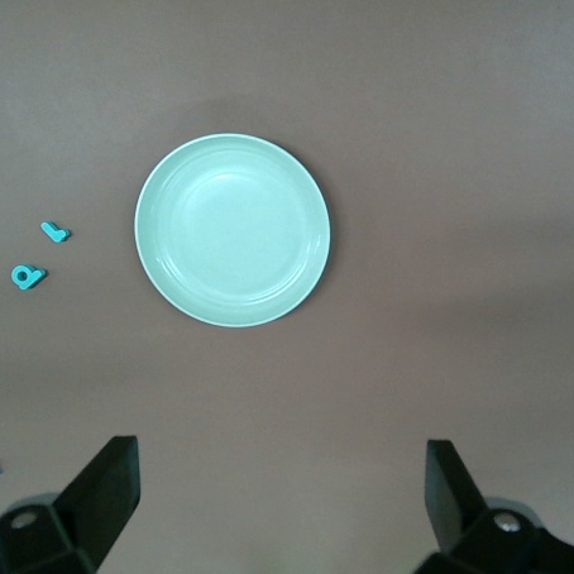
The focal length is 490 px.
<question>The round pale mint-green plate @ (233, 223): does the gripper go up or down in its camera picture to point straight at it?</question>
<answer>Up</answer>
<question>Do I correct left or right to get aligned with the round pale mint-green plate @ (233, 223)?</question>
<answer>Left</answer>
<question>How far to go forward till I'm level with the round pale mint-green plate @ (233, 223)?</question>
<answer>14.3 inches</answer>
